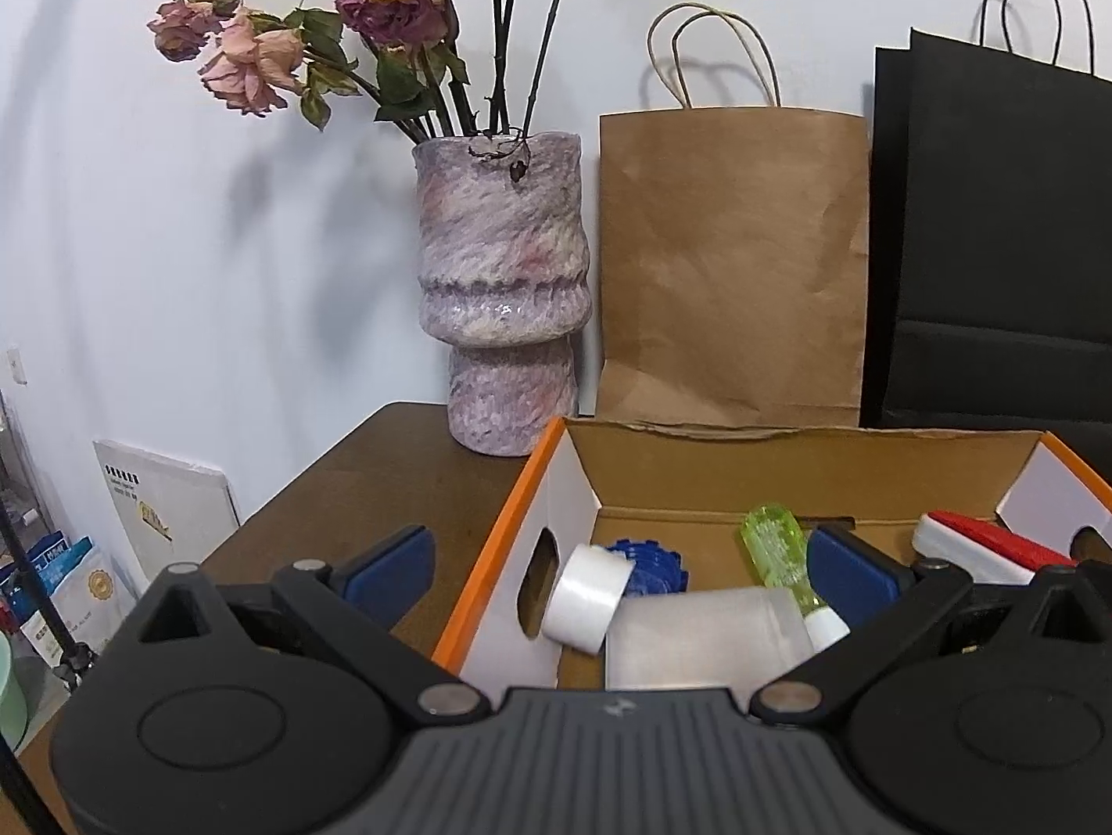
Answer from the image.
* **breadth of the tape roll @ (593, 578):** 26 millimeters
